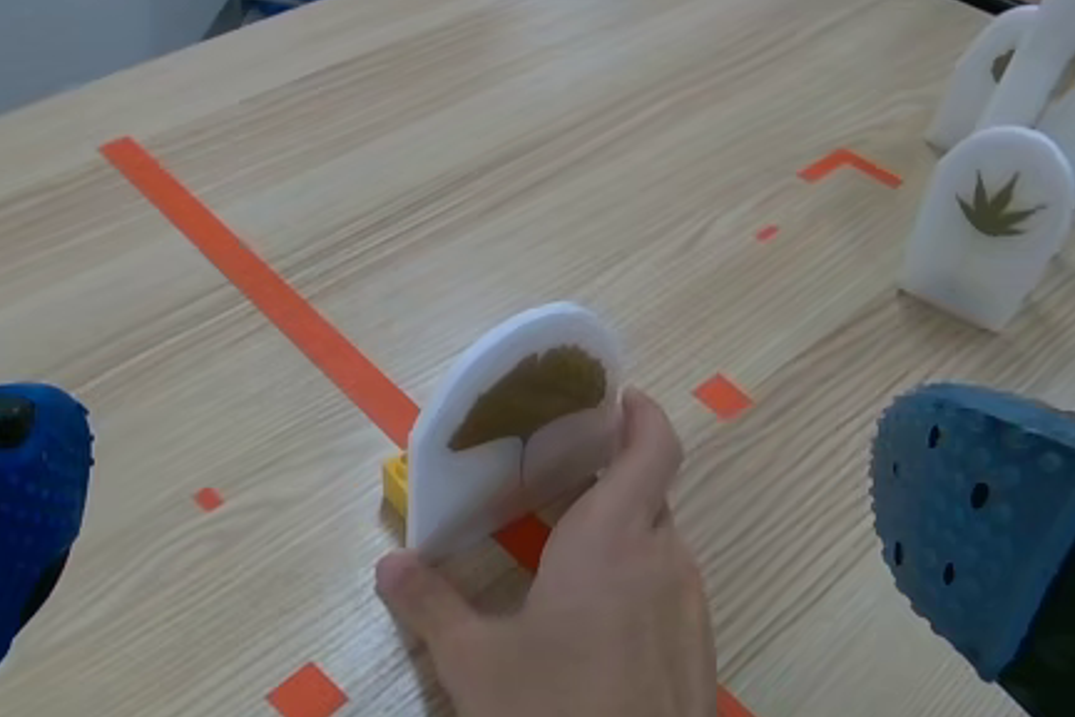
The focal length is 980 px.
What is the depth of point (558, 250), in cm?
48.1
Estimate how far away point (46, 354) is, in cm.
42.6
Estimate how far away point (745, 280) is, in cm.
47.0
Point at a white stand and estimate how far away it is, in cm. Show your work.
Pixel: (991, 225)
Edges: (950, 310), (1033, 134)
Size in pixels = sqrt((1033 - 950)**2 + (310 - 134)**2) = 195 px
Physical size ~ 8.5 cm
Depth = focal length * physical size / size in pixels = 980 * 8.5 / 195 = 42.7 cm
